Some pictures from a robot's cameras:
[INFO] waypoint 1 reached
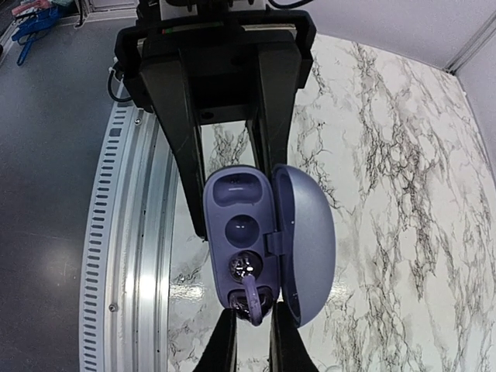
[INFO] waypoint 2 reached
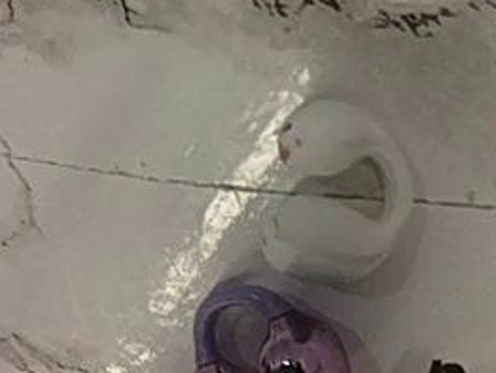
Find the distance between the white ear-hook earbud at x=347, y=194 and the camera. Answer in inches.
Approximately 4.2 inches
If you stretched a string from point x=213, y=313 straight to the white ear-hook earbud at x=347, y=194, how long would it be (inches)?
Approximately 1.2 inches
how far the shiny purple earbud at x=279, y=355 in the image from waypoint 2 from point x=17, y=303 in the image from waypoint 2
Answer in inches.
Approximately 2.1 inches
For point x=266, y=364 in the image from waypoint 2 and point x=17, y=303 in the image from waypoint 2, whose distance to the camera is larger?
Point x=17, y=303 in the image from waypoint 2
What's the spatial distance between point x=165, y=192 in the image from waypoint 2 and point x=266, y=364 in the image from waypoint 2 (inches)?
Approximately 1.3 inches
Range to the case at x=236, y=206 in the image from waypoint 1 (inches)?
Approximately 3.9 inches
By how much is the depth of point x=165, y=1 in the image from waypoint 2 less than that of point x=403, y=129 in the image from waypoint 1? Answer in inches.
13.4 inches
